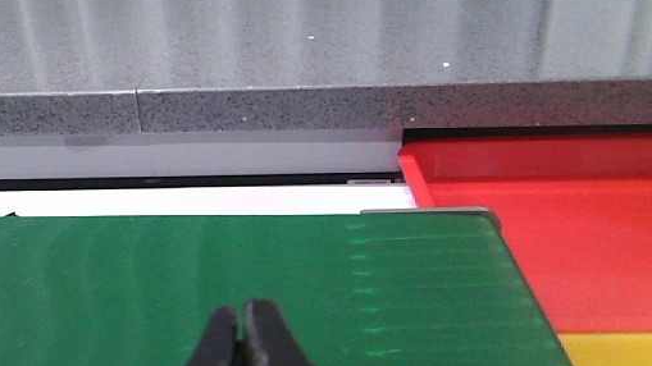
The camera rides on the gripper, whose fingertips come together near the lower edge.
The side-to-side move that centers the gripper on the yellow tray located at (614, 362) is 18.8 centimeters to the right.
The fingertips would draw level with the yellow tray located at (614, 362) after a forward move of 16.7 centimeters.
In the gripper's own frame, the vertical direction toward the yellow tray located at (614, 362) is down.
